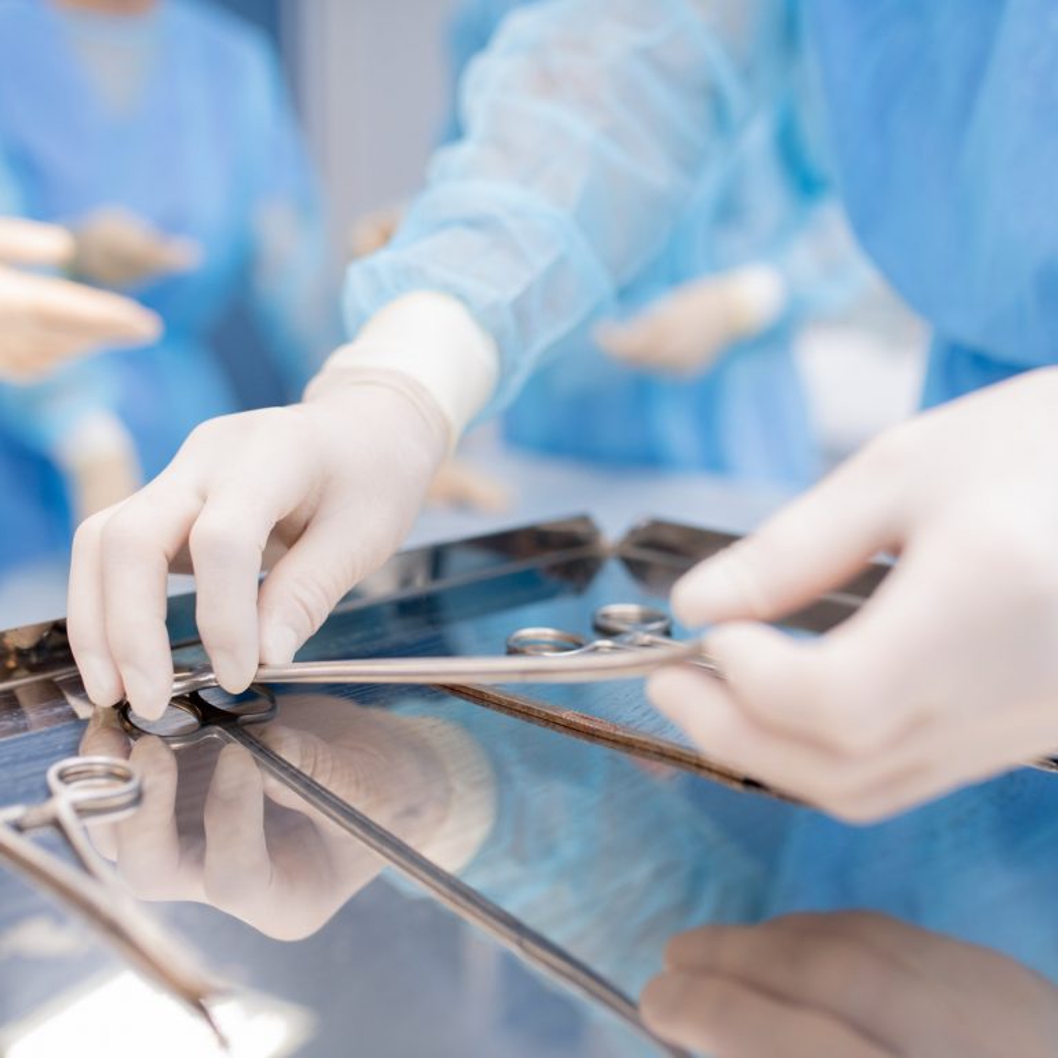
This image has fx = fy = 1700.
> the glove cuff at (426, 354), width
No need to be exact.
3 inches
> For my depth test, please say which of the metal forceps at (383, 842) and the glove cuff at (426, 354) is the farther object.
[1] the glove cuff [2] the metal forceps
[1]
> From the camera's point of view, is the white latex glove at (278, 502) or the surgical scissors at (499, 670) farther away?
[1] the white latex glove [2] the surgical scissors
[1]
